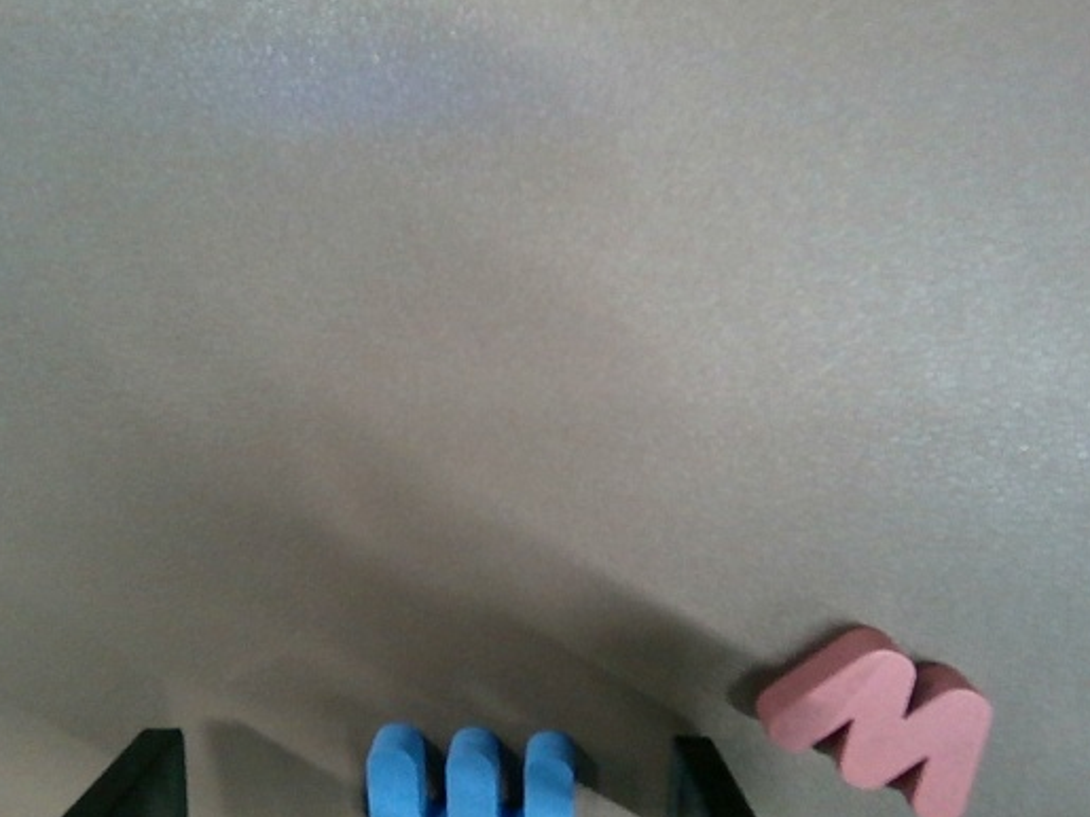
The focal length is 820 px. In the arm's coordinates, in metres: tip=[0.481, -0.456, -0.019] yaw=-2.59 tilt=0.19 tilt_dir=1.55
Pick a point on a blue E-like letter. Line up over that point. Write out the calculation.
Blue E-like letter: pixel (470, 799)
Where the gripper would land: (429, 776)
Error right in the picture ≈ 0.011 m
Error up in the picture ≈ 0.008 m (measured in the arm's xy plane; from this camera angle, the point appears below the landing spot)
Picture right, in the arm's axes = (cos(yaw), sin(yaw)) = (cos(-2.59), sin(-2.59)) = (-0.852, -0.524)
Picture up, in the arm's axes = (-sin(yaw), cos(yaw)) = (0.524, -0.852)
Move = error right × picture right + error up × picture up = 0.011 × (-0.852, -0.524) + 0.008 × (0.524, -0.852) = (-0.005, -0.013) m
Goal = tip + move = (0.481, -0.456) + (-0.005, -0.013) = (0.476, -0.469) m
Distance to move = √((-0.005)² + (-0.013)²) = 0.014 m
Lined up already (within 0.02 m)? 0.014 < 0.02, so yes
